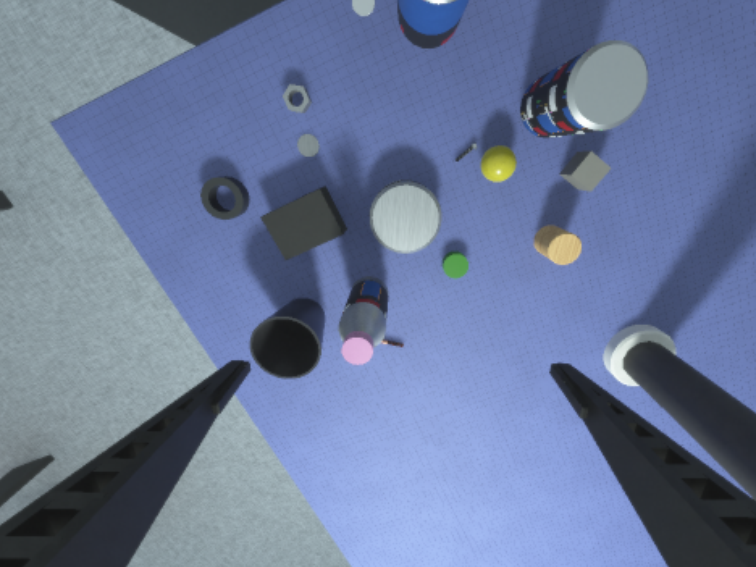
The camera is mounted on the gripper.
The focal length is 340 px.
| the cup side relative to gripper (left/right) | Left. |
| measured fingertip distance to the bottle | 233 mm. |
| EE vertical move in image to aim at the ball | Up. |
